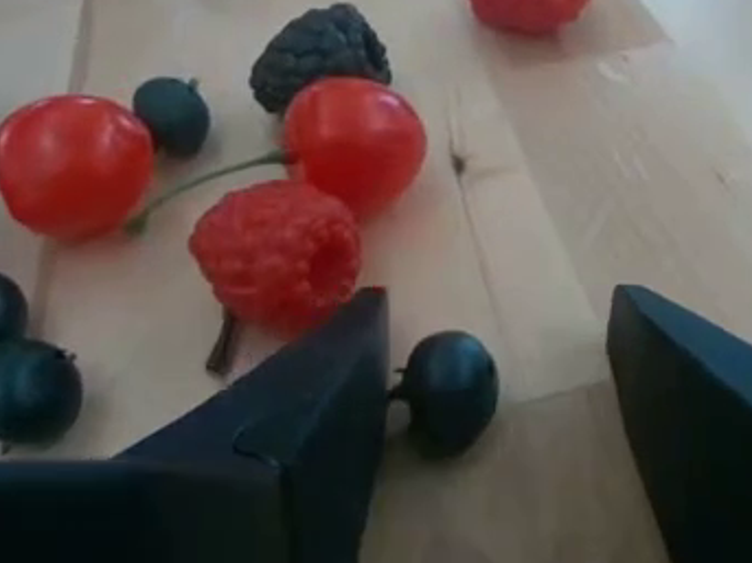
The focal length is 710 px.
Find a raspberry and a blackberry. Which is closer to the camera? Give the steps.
Raspberry: pixel (272, 246), depth ≈ 10.2 cm
Blackberry: pixel (323, 49), depth ≈ 13.1 cm
Depths: 10.2 < 13.1
Closer to the camera: raspberry
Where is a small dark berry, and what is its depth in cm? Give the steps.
Location: (448, 386)
Edges: (423, 341), (472, 443)
Apparent size = √((472 − 423)² + (443 − 341)²) = 113 px
Physical size ≈ 1.5 cm
Depth = focal length × physical size / apparent size = 710 × 1.5 / 113 = 9.4 cm
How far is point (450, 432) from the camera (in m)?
0.10
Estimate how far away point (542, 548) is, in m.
0.09
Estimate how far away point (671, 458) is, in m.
0.09
